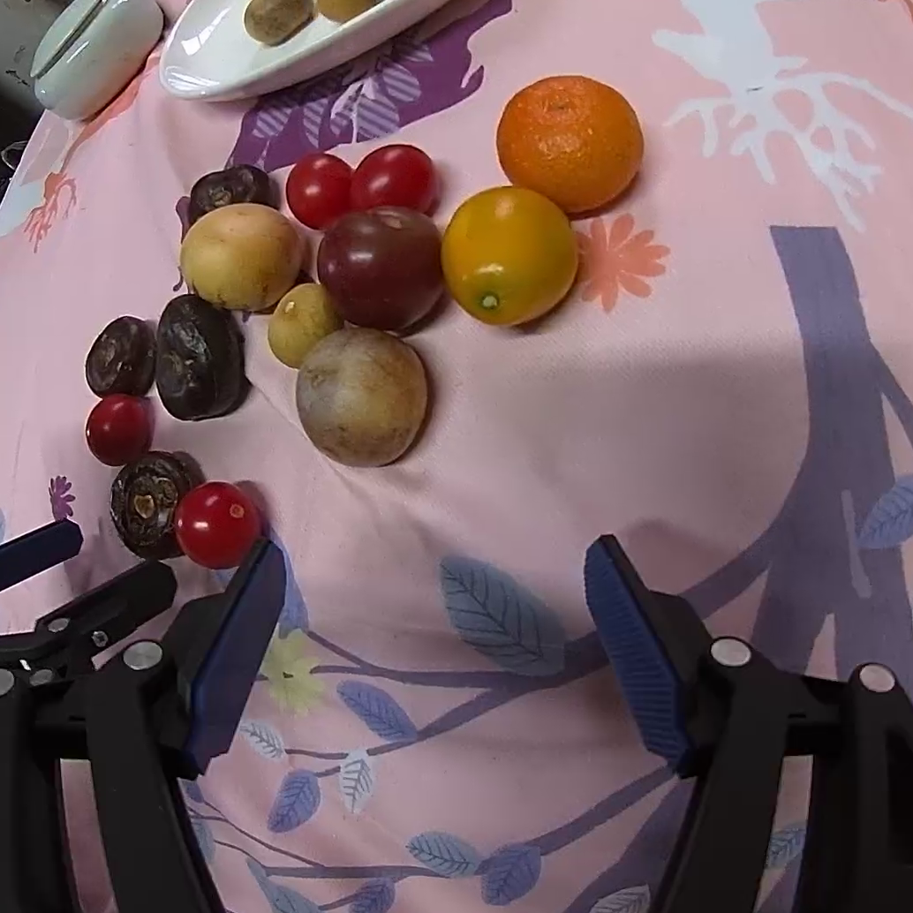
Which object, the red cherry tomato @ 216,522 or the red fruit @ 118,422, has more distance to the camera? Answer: red fruit
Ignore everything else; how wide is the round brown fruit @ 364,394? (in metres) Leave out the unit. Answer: 0.038
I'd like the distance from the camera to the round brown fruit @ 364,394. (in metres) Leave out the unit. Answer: 0.146
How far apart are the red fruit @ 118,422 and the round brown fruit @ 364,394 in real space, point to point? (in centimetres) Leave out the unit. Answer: 13.4
